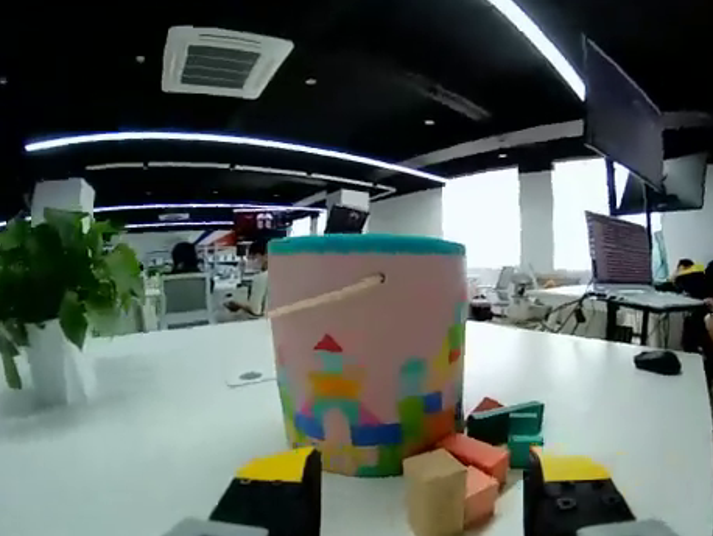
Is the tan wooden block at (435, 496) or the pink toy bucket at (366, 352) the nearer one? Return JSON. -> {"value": "tan wooden block"}
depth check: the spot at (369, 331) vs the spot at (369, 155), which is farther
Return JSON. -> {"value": "spot at (369, 155)"}
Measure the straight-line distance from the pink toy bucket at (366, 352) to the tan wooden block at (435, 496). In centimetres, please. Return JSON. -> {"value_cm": 11}
